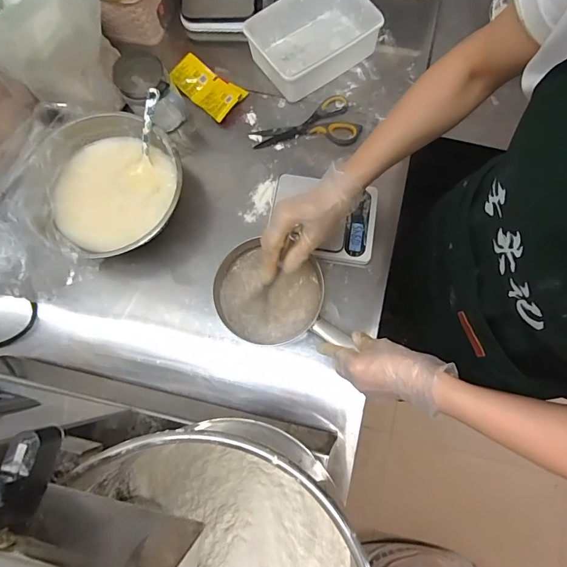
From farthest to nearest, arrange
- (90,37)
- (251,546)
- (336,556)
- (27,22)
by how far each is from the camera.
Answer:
(90,37) > (27,22) > (336,556) > (251,546)

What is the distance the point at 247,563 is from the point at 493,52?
563mm

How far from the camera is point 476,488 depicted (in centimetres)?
128.5

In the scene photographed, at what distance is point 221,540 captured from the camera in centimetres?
39.5

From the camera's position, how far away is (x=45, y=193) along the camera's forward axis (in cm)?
60.9

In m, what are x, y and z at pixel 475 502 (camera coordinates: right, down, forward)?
(0.643, 0.725, 1.275)

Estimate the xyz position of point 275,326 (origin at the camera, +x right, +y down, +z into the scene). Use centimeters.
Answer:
(-0.8, 6.3, 59.6)

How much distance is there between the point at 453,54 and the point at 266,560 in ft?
1.819

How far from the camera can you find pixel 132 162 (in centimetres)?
67.1

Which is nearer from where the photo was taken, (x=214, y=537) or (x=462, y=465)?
(x=214, y=537)

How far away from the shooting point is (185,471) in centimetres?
44.7

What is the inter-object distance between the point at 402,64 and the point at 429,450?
114.9cm

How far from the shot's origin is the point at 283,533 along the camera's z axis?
402 millimetres

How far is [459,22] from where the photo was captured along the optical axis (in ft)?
2.332

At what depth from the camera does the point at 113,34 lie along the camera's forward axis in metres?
0.747

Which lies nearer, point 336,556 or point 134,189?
point 336,556

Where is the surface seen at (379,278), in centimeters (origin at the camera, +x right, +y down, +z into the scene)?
(16.4, -0.9, 63.8)

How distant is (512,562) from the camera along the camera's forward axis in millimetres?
1236

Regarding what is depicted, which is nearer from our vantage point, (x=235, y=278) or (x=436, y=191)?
(x=235, y=278)

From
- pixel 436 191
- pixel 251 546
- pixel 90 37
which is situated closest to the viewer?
pixel 251 546

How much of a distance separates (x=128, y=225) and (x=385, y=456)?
105.5 centimetres

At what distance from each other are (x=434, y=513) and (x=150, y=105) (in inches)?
53.59

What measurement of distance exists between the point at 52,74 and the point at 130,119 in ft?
0.369
